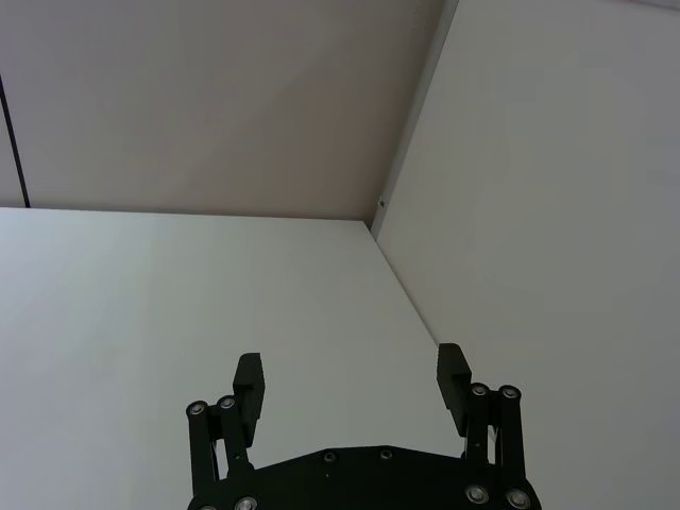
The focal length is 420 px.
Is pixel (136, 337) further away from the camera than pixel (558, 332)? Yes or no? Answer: yes
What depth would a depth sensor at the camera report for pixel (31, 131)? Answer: roughly 424mm
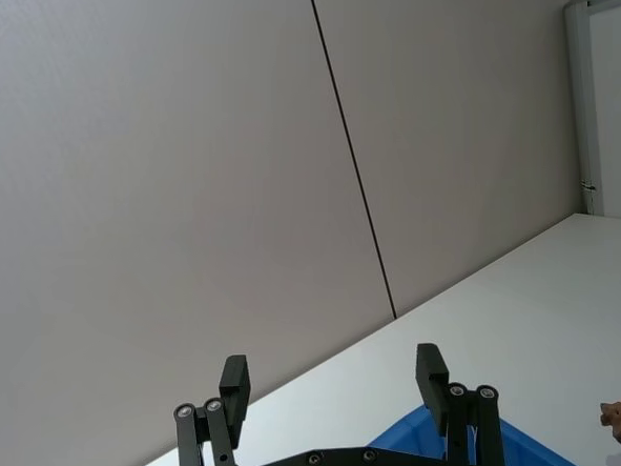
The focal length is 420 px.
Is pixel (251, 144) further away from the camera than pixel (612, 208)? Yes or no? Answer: no
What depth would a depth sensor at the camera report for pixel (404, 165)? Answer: roughly 567mm
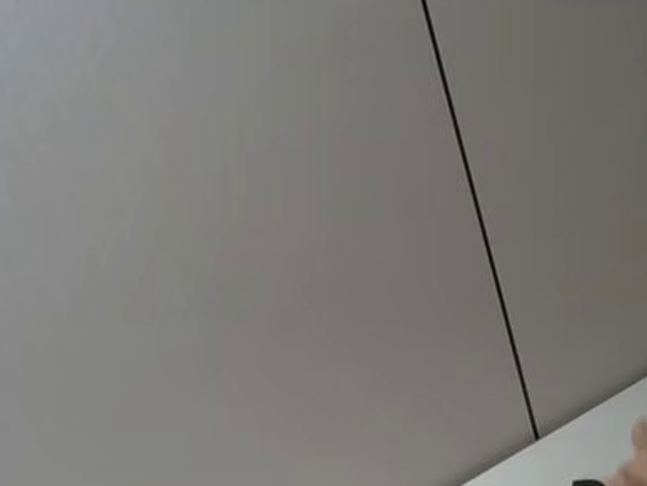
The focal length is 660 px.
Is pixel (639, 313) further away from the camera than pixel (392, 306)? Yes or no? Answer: yes
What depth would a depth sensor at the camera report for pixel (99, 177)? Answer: roughly 442mm
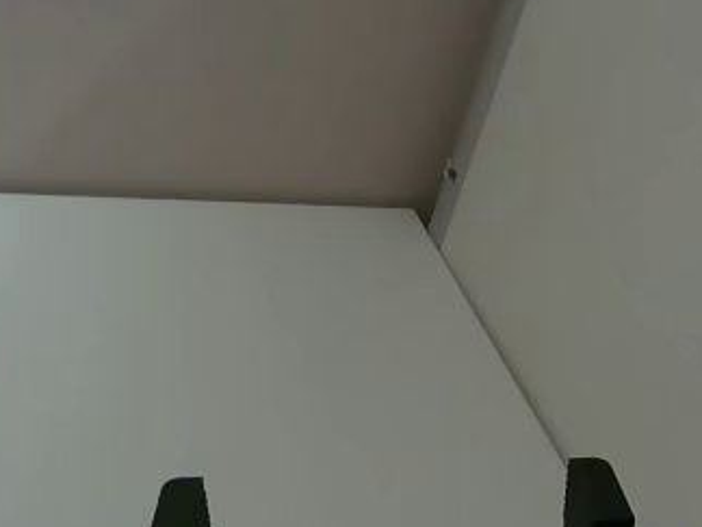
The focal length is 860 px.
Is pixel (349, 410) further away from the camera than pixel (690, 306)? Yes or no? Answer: yes
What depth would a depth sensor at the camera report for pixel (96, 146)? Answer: roughly 522mm
